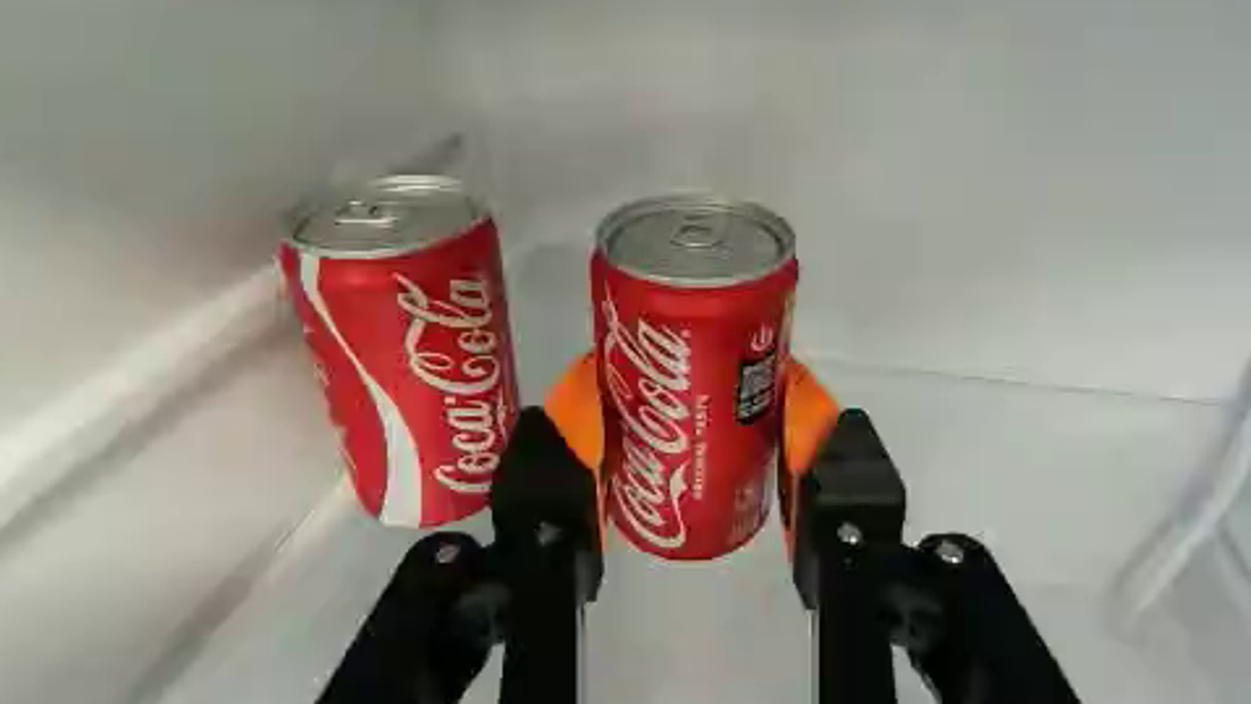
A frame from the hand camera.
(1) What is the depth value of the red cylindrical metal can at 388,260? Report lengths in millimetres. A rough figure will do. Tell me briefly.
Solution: About 160 millimeters.
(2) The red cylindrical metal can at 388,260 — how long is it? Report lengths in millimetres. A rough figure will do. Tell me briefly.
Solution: close to 109 millimeters
